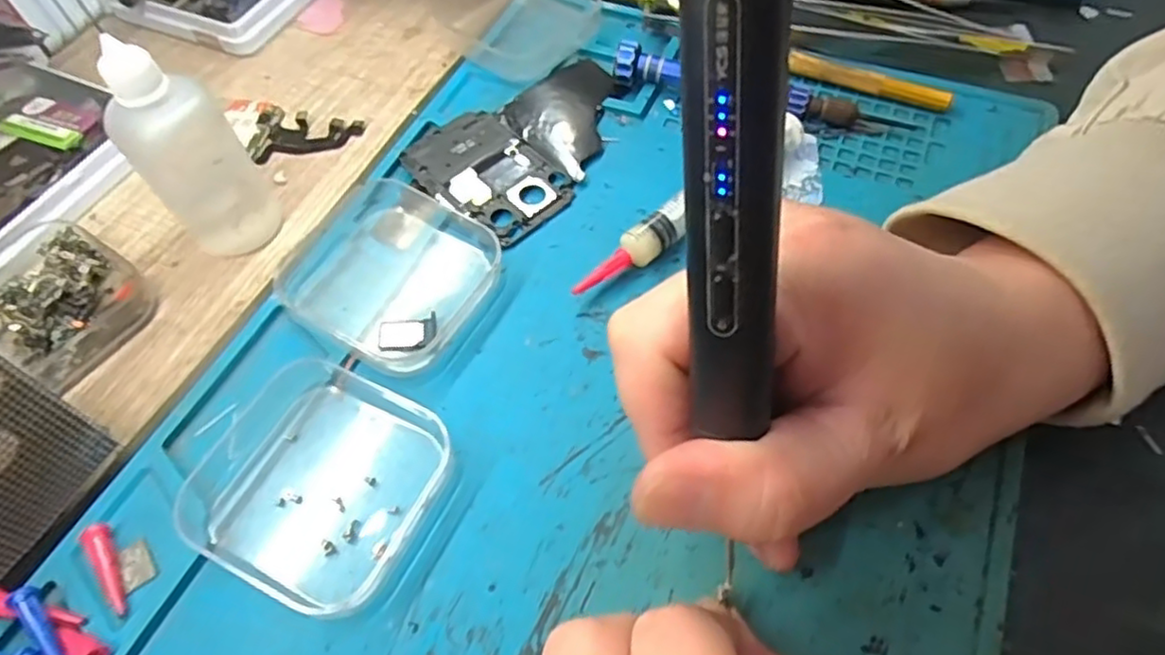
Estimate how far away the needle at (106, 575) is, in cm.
19.1
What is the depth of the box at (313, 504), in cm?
20.2
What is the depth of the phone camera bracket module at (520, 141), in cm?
28.3
